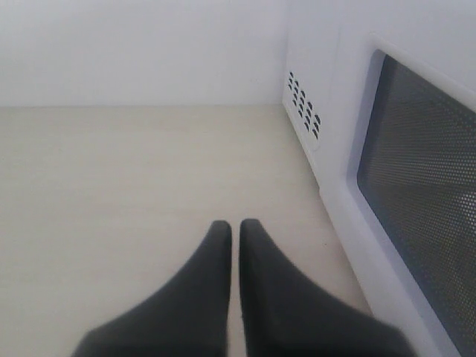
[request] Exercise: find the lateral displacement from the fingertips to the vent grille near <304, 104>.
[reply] right by 90 millimeters
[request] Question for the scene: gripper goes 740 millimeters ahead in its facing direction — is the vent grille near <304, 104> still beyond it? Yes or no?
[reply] no
